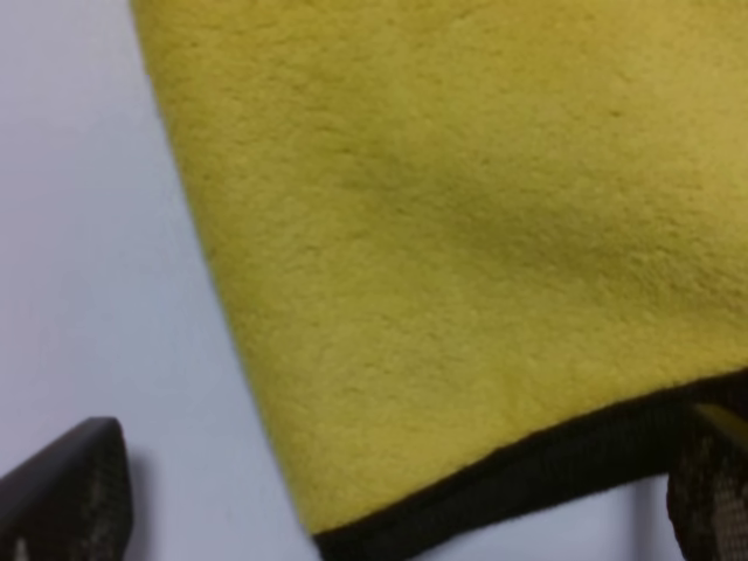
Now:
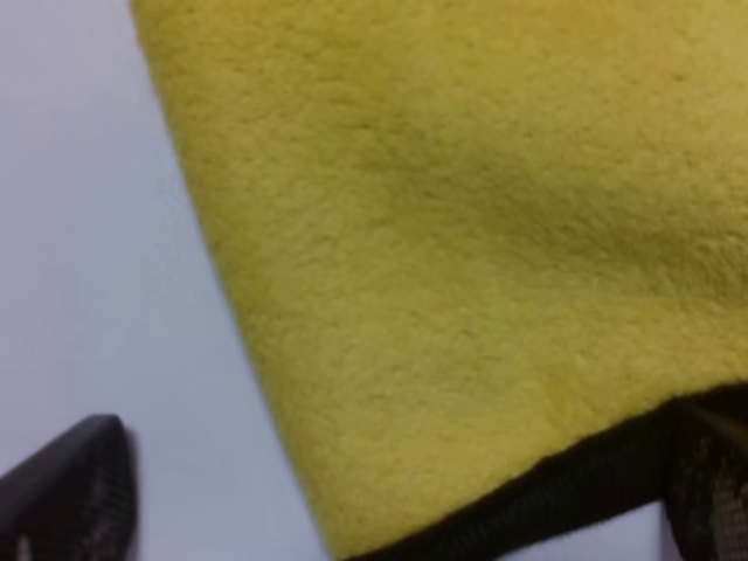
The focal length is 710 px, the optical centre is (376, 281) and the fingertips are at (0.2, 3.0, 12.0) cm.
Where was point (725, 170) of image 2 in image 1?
[652, 194]
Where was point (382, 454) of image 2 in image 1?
[354, 440]
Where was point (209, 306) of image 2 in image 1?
[202, 314]
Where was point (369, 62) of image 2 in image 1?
[351, 95]
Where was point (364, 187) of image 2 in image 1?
[344, 204]
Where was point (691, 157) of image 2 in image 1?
[623, 183]
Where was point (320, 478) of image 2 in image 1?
[298, 460]
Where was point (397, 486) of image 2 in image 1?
[366, 468]
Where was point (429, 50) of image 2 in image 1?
[402, 86]
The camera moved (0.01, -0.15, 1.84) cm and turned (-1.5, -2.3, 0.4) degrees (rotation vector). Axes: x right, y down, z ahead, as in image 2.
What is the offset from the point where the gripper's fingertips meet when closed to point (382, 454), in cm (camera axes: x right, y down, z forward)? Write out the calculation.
Same point in image 1: (354, 440)
Lens distortion: small
Without the rotation = (354, 440) rotated by (1.5, 2.3, -0.4) degrees = (384, 421)
Disparity in y = 421 - 454 = -33 px
Pixels from centre = 421 - 281 = 140 px
Depth = (focal length * move down - pixels from centre * move ahead) / disparity = (710 * (-0.15) - 140 * 1.84) / (-33) = (-106.5 - 257.6) / (-33) = -364.1 / (-33) = 11.0 cm
Right of the camera = (x - centre x) * depth / focal length = (382 - 376) * 11.0 / 710 = 0.1 cm
Down from the camera = (y - centre y) * depth / focal length = (454 - 281) * 11.0 / 710 = 2.7 cm
From the fingertips = (right, down, depth) - fingertips = (0.1, 2.7, 11.0) - (0.2, 3.0, 12.0) = (-0.1, -0.3, -1.0) cm
Between the fingers? yes
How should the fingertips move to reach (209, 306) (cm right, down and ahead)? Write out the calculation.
Same point in image 1: (202, 314)
Lens distortion: small
Without the rotation = (202, 314) rotated by (1.5, 2.3, -0.4) degrees = (232, 296)
Disparity in x = 232 - 209 = 23 px
Pixels from centre = 232 - 376 = -144 px
Depth = (focal length * move right - pixels from centre * move ahead) / disparity = (710 * 0.01 - (-144) * 1.84) / 23 = (7.1 - (-264.96)) / 23 = 272.06 / 23 = 11.8 cm
Right of the camera = (x - centre x) * depth / focal length = (209 - 376) * 11.8 / 710 = -2.8 cm
Down from the camera = (y - centre y) * depth / focal length = (306 - 281) * 11.8 / 710 = 0.4 cm
From the fingertips = (right, down, depth) - fingertips = (-2.8, 0.4, 11.8) - (0.2, 3.0, 12.0) = (-3.0, -2.6, -0.2) cm
Between the fingers? no
